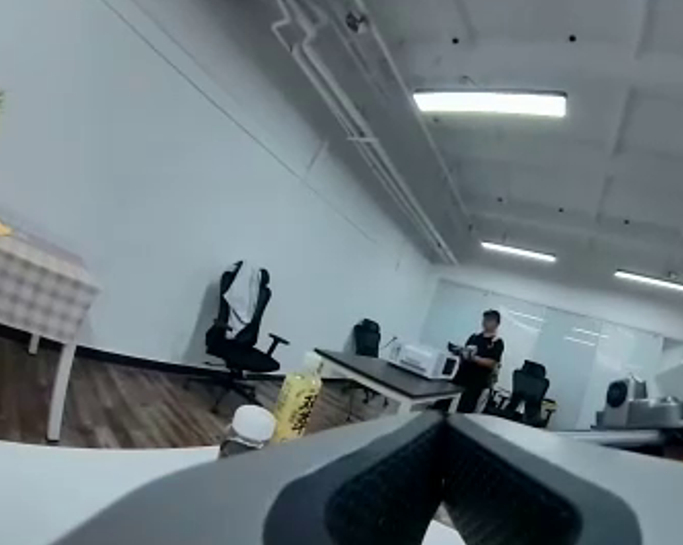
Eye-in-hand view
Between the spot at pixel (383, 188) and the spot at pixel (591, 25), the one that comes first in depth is the spot at pixel (591, 25).
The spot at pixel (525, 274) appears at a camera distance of 5.0 meters.
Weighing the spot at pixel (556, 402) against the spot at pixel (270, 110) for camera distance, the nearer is the spot at pixel (270, 110).
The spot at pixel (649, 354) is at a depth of 3.4 meters.
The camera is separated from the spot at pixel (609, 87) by 1.8 meters.
